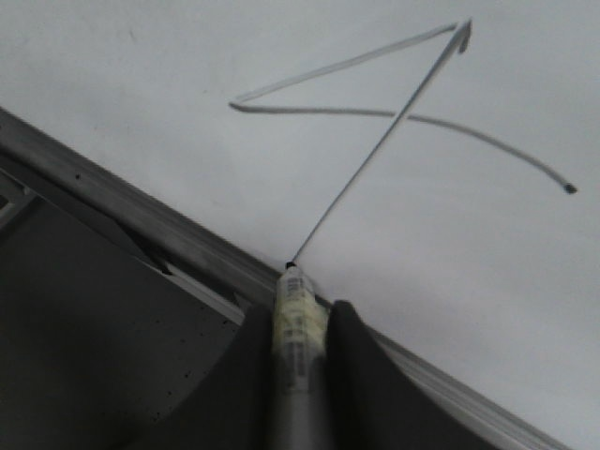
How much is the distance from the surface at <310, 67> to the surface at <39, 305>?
1.164 m.
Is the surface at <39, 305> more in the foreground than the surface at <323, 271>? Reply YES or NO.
NO.
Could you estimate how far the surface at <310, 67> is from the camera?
0.184 m.
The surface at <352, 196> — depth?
0.188 m.
